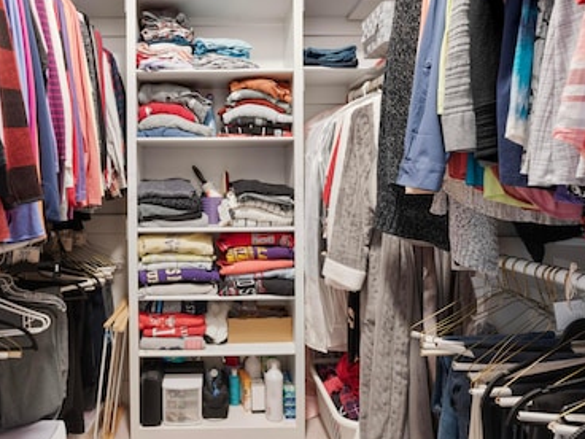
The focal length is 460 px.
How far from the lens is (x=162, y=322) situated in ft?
6.45

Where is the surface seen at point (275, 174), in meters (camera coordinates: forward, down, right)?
(2.33, -0.24, -0.10)

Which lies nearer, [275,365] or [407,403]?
[407,403]

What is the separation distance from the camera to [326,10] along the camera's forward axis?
2243 millimetres

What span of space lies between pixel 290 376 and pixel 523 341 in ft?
4.53

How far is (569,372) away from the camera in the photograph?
0.93 m

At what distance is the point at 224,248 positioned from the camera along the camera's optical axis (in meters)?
2.07

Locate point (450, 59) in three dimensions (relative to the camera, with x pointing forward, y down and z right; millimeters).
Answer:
(915, -308, 292)

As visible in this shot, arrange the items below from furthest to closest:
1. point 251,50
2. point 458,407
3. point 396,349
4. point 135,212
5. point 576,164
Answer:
point 251,50
point 135,212
point 396,349
point 458,407
point 576,164

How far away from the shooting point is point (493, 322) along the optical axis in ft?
4.62

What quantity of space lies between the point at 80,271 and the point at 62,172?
937 millimetres

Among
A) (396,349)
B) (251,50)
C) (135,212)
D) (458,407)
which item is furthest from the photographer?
(251,50)

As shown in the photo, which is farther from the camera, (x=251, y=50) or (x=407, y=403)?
(x=251, y=50)

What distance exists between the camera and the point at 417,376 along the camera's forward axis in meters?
1.55

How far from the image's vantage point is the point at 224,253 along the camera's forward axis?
2074mm

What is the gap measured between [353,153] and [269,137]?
1.64ft

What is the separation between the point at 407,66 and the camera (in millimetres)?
1191

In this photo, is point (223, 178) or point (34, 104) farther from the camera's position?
point (223, 178)

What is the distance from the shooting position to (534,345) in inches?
42.0

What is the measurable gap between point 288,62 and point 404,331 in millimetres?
1280

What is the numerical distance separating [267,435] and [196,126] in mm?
1364

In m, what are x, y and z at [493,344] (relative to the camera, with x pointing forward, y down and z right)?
(1.10, 0.26, 0.42)

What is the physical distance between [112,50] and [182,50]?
1.53ft
